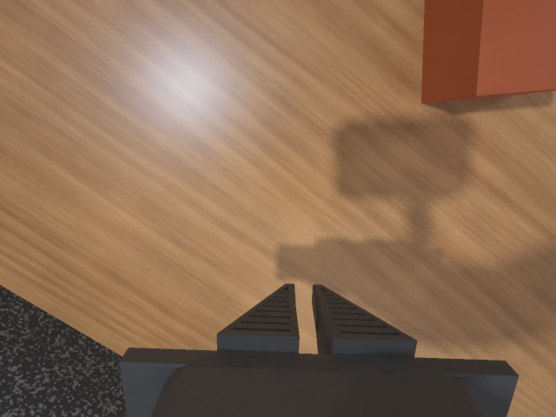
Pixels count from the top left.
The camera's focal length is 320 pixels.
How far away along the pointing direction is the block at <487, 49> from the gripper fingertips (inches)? Close to 0.8 in.
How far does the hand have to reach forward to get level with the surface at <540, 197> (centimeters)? 7.1 cm or so.
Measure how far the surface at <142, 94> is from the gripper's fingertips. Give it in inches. roughly 5.5 in
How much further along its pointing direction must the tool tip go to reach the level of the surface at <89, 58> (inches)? About 2.8 in.
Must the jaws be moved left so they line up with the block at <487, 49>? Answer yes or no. no
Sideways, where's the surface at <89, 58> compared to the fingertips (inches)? From here, 4.5 in left.
